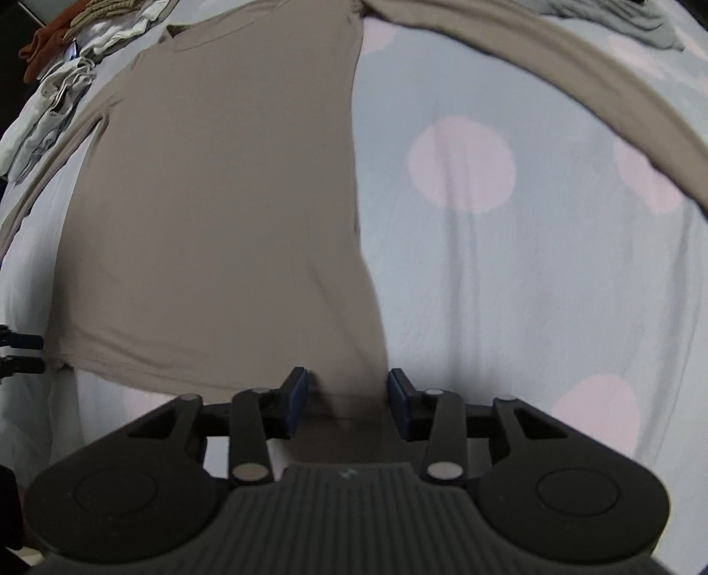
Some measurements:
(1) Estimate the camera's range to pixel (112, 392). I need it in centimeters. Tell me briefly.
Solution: From the lens, pixel (112, 392) is about 19.3cm away.
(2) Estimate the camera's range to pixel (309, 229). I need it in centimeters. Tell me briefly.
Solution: From the lens, pixel (309, 229) is about 17.7cm away.
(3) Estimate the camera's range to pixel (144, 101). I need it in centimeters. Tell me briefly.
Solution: From the lens, pixel (144, 101) is about 29.2cm away.
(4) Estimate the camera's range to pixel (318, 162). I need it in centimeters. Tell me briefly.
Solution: From the lens, pixel (318, 162) is about 18.9cm away.
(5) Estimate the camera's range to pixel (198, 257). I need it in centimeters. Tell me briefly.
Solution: From the lens, pixel (198, 257) is about 19.3cm away.
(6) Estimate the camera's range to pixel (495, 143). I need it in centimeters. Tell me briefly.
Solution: From the lens, pixel (495, 143) is about 16.5cm away.
